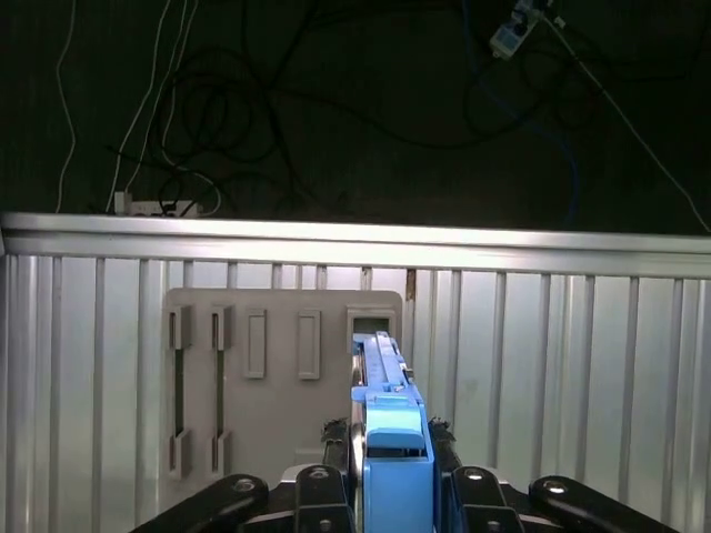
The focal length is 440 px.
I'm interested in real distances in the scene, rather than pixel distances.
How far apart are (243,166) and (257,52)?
316 millimetres

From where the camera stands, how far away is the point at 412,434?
5.10 inches

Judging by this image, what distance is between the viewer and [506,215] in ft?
4.030

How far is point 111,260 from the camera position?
0.391 metres

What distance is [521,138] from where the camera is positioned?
1216 mm

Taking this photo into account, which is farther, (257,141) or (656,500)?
(257,141)

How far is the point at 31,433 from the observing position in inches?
15.57

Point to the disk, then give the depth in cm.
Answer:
(382,371), 18.6 cm

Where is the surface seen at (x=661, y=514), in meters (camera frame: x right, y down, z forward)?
(0.277, 0.220, 0.394)

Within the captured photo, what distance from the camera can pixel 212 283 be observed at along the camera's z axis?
0.391 metres

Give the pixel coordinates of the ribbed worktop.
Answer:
(557,366)

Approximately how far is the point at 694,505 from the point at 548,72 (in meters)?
1.138

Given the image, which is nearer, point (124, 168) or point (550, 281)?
point (550, 281)

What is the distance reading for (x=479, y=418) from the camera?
393 millimetres

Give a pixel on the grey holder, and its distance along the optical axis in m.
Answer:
(278, 366), 0.382 m

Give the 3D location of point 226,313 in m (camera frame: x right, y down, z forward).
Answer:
(-0.109, 0.035, 0.368)

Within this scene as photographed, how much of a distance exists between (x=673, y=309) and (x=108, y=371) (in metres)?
0.512

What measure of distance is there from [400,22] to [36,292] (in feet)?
3.771

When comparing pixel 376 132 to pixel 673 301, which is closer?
pixel 673 301

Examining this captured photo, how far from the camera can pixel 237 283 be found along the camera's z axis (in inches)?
15.44
